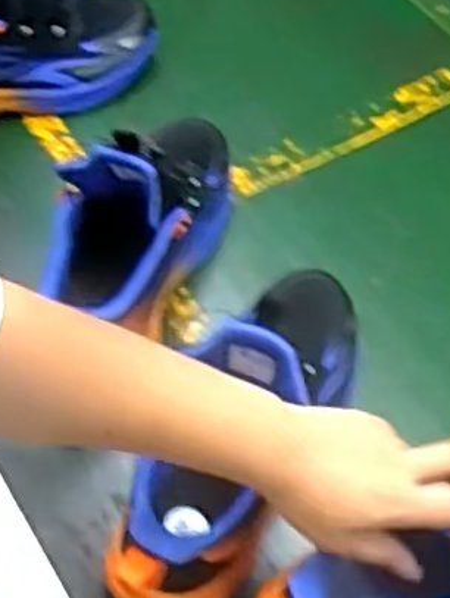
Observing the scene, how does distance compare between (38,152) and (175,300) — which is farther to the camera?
(38,152)

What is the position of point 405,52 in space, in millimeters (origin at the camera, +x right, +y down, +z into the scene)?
(180, -247, 901)

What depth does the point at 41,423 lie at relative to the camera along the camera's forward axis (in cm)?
40.5

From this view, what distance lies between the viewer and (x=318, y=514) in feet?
1.539

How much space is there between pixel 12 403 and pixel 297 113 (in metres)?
0.534

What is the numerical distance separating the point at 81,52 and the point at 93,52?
11 millimetres

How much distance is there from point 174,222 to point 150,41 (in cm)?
28.1

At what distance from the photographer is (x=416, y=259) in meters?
0.762

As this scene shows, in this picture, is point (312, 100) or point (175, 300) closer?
point (175, 300)

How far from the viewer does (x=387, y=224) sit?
0.781 metres

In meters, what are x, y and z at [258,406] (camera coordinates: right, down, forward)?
(0.017, 0.053, 0.460)

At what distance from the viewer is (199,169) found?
0.722 meters

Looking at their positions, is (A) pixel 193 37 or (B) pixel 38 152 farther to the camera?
(A) pixel 193 37

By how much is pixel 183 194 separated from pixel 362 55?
352mm

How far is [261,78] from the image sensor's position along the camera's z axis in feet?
2.977

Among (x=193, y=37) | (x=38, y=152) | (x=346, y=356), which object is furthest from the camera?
(x=193, y=37)

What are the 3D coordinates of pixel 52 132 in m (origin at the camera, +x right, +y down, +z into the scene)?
(-0.154, -0.149, 0.819)

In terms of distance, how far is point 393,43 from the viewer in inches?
35.97

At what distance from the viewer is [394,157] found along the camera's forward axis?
824 mm

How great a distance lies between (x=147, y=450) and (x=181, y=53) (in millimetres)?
586

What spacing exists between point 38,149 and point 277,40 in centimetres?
28.9

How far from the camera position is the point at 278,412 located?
46.7 centimetres

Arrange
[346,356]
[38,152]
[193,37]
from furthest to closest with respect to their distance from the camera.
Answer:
[193,37]
[38,152]
[346,356]
